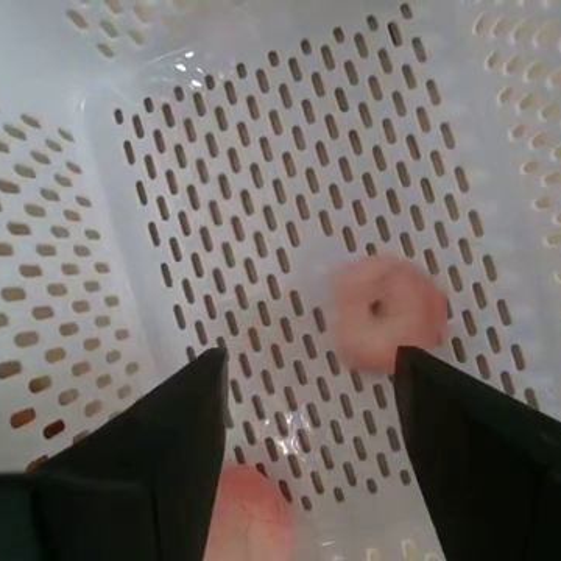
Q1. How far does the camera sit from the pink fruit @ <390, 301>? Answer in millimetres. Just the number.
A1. 158

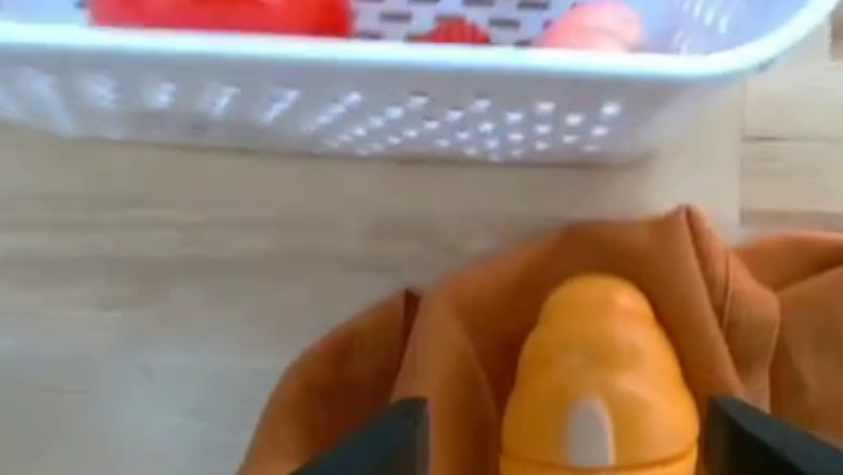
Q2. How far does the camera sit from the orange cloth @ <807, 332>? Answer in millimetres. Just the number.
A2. 155

